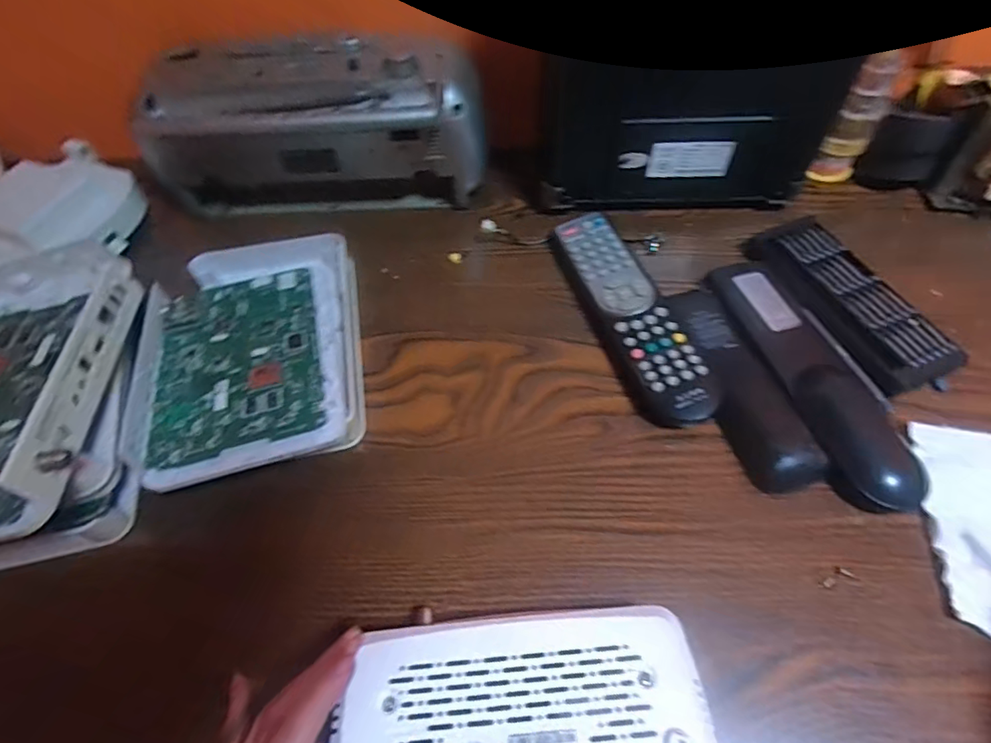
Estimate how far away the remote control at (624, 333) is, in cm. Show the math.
Edge pixels: (572, 218), (697, 424)
Real size across the view ≈ 17.3 cm
Apparent size = √((697 − 572)² + (424 − 218)²) = 241 px
Focal length ≈ 530 px
Distance from the camera = focal length × real size ÷ apparent size = 530 × 17.3 ÷ 241 = 38.0 cm
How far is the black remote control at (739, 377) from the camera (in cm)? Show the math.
Edge pixels: (670, 295), (801, 489)
Real size across the view ≈ 15.5 cm
Apparent size = √((801 − 670)² + (489 − 295)²) = 234 px
Distance from the camera = focal length × real size ÷ apparent size = 530 × 15.5 ÷ 234 = 35.1 cm
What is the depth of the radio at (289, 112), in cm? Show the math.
Edge pixels: (132, 127), (485, 116)
Real size across the view ≈ 27.1 cm
Apparent size = √((485 − 132)² + (127 − 116)²) = 353 px
Distance from the camera = focal length × real size ÷ apparent size = 530 × 27.1 ÷ 353 = 40.7 cm
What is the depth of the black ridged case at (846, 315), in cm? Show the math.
Edge pixels: (776, 226), (937, 384)
Real size across the view ≈ 16.5 cm
Apparent size = √((937 − 776)² + (384 − 226)²) = 226 px
Distance from the camera = focal length × real size ÷ apparent size = 530 × 16.5 ÷ 226 = 38.7 cm
